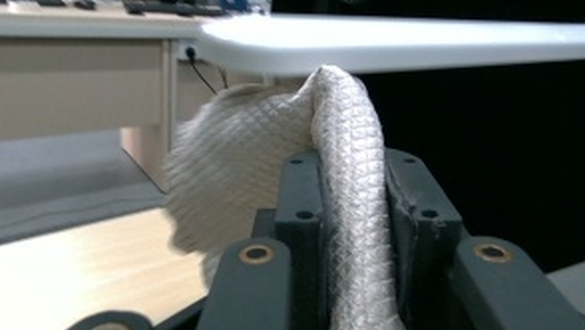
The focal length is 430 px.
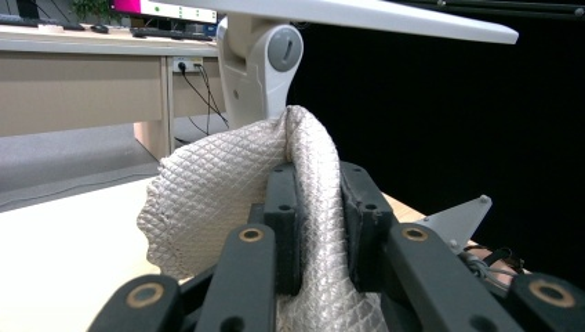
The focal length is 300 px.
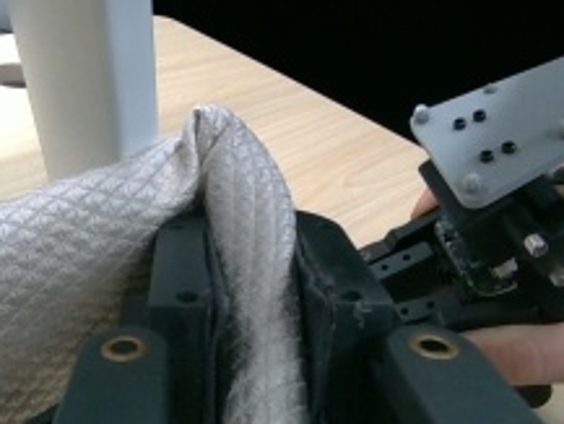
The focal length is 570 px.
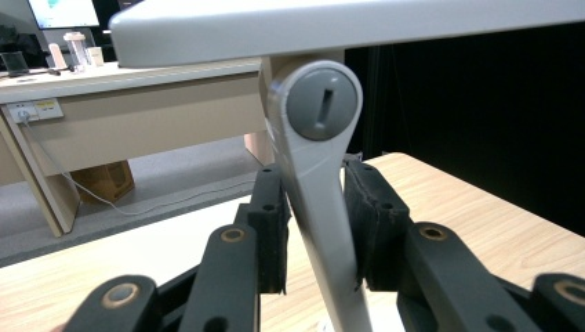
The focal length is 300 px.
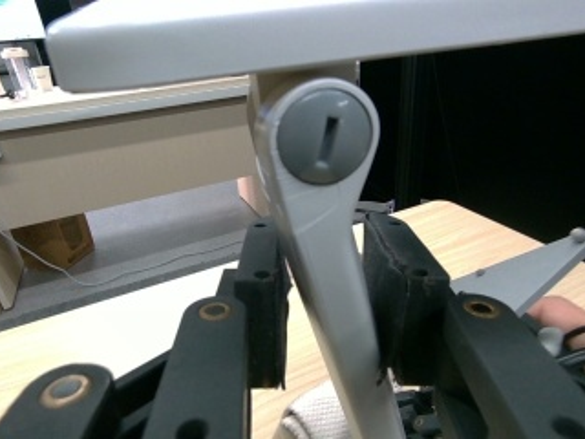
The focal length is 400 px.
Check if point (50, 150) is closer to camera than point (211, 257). yes
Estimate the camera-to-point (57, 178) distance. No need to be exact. roughly 1.4 m
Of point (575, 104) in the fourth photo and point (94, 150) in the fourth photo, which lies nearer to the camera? point (575, 104) in the fourth photo
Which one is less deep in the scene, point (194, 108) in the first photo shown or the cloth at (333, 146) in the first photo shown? the cloth at (333, 146) in the first photo shown
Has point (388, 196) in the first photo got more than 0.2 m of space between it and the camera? no
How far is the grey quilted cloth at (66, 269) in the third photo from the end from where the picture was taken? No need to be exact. roughly 0.1 m
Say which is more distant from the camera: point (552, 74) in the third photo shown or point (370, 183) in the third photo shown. point (370, 183) in the third photo shown
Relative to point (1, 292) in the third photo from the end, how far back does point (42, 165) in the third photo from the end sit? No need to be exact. roughly 0.3 m
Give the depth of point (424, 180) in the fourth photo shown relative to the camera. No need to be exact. roughly 0.6 m
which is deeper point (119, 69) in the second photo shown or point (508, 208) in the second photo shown point (119, 69) in the second photo shown
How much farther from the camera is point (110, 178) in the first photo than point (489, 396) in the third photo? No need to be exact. 2.0 m
